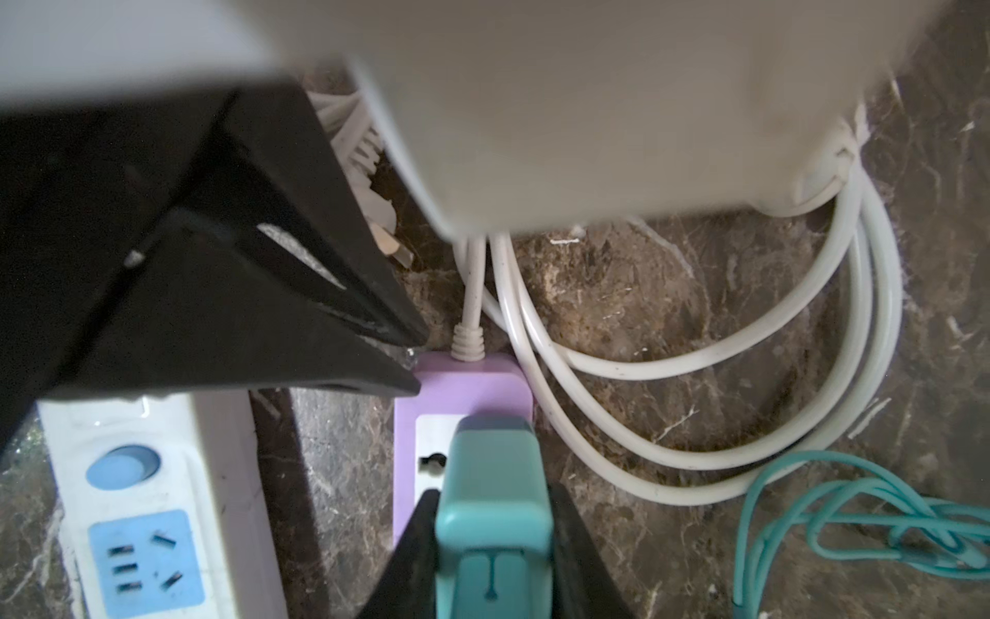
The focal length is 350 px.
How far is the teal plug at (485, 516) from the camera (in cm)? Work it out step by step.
True span ~ 2.5 cm
Edge pixels: (436, 516), (552, 516)
Span in the image = 552 - 436 = 116 px
Distance = focal length * true span / span in the image = 350 * 2.5 / 116 = 7.5 cm
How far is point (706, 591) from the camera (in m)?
0.166
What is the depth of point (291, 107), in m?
0.065
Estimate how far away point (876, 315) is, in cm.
15.0
